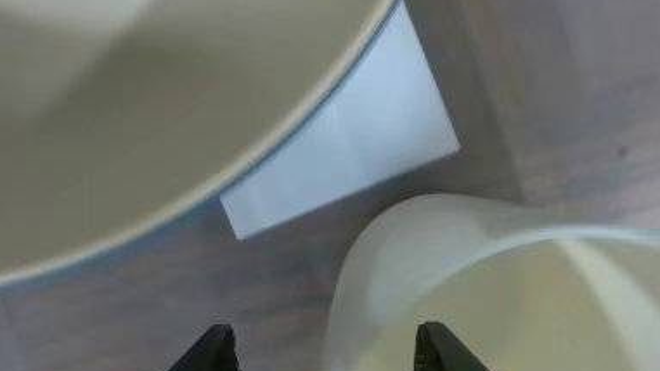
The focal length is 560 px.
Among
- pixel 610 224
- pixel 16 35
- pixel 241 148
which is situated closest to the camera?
pixel 241 148

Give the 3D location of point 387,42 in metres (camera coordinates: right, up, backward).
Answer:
(0.017, 0.043, -0.166)

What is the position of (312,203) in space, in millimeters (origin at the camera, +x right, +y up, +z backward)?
(-5, -5, -172)

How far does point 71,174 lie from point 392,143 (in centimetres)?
9.1

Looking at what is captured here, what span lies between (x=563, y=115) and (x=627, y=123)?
0.021 m

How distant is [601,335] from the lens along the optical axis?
17.3cm

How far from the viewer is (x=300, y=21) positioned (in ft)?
0.348

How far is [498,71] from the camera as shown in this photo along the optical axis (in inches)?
6.66

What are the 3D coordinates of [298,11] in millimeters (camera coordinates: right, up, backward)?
(-6, 34, -108)

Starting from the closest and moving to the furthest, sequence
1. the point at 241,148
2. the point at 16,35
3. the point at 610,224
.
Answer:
the point at 241,148, the point at 16,35, the point at 610,224

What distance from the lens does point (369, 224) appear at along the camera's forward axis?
174 millimetres

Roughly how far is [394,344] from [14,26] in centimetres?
14.5

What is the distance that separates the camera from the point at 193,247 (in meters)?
0.174

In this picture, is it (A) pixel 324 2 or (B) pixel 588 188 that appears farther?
(B) pixel 588 188

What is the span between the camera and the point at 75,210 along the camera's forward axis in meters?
0.103

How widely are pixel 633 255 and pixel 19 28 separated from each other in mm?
195

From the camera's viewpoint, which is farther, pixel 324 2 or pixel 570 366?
pixel 570 366

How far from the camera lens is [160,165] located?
0.104 meters

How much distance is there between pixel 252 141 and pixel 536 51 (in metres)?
0.111

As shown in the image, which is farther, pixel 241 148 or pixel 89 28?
pixel 89 28

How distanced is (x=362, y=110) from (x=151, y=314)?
0.297 feet

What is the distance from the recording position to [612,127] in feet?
0.566

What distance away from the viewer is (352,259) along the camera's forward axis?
0.570 feet
